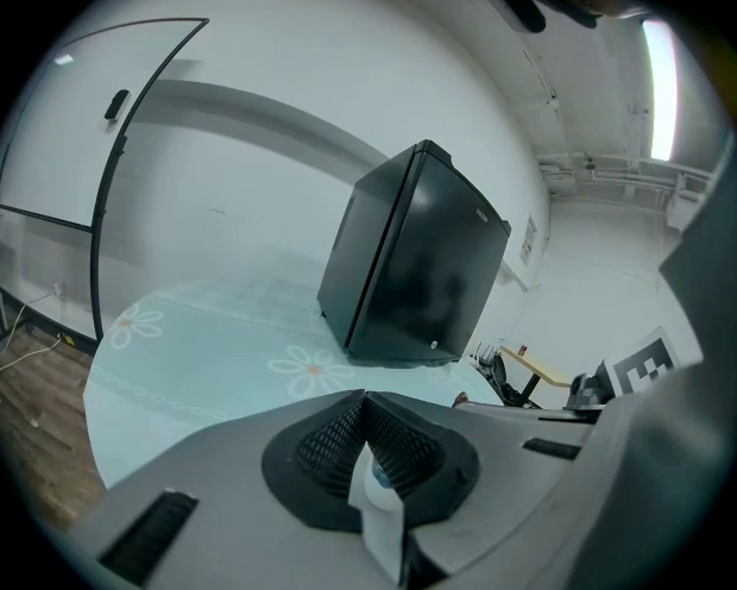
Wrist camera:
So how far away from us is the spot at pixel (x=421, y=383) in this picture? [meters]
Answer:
0.374 m.
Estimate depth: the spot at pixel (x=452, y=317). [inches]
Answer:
17.0 in.
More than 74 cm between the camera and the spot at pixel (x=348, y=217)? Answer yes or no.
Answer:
No.
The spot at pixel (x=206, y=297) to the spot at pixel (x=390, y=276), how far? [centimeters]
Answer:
46.2 cm.
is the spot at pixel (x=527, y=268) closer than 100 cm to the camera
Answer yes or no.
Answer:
No.
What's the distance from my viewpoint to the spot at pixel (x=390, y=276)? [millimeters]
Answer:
324 mm.
